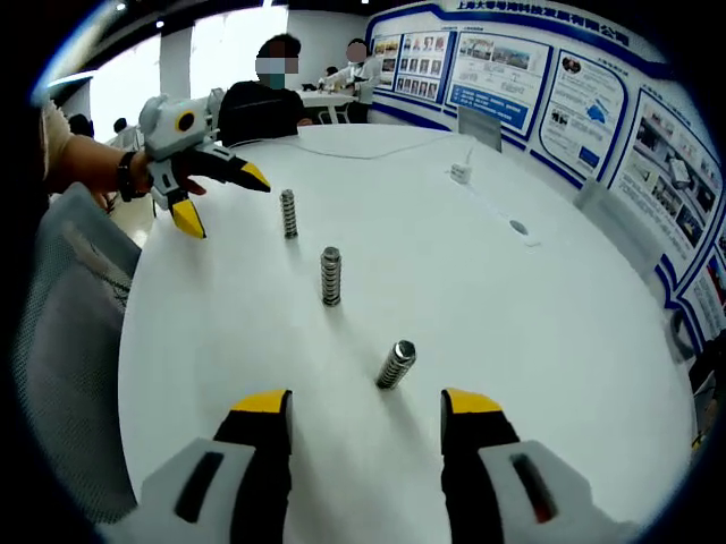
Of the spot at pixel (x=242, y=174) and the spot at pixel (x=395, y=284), the spot at pixel (x=395, y=284) is lower.
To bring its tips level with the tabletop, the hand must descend 3.9 centimeters.
